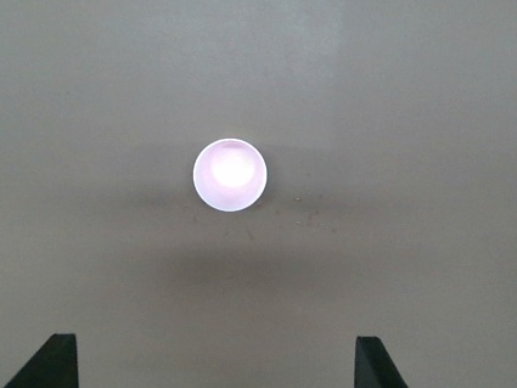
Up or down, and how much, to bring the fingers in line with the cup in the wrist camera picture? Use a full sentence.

For the arm to point straight at the cup, its up/down shift in the gripper's own frame is 2.1 cm up.

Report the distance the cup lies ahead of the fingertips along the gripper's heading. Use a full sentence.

The gripper's remaining advance to be level with the cup is 39.1 cm.

